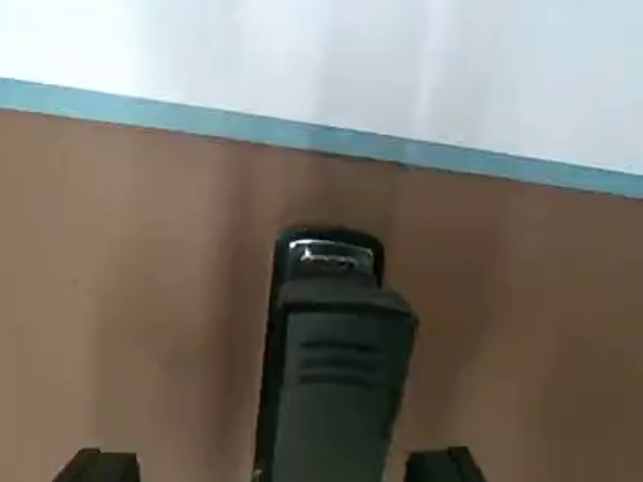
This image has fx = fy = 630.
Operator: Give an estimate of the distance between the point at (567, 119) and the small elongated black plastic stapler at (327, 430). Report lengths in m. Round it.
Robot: 0.14 meters
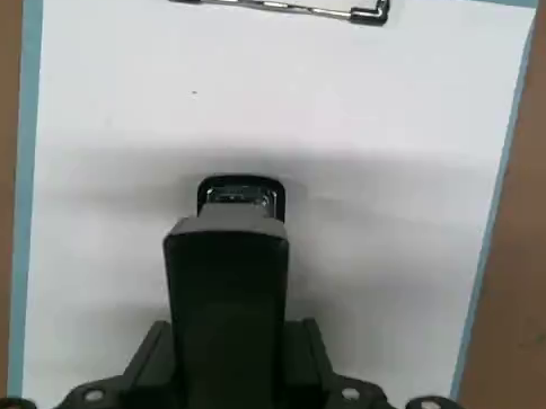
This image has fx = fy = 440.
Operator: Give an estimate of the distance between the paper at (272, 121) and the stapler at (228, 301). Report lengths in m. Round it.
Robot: 0.10 meters
